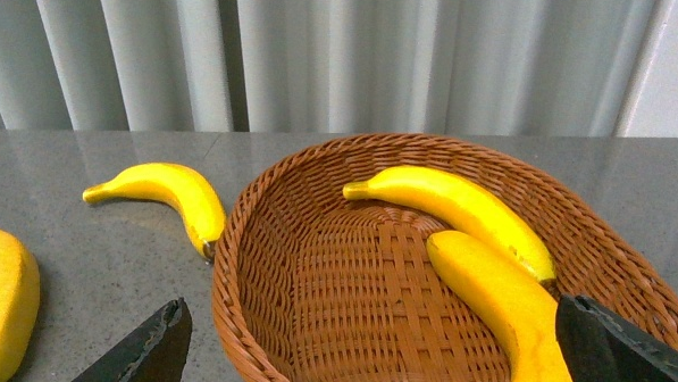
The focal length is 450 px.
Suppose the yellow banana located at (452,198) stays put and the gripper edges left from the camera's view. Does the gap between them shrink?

No.

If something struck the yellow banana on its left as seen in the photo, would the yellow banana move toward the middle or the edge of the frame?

The edge.

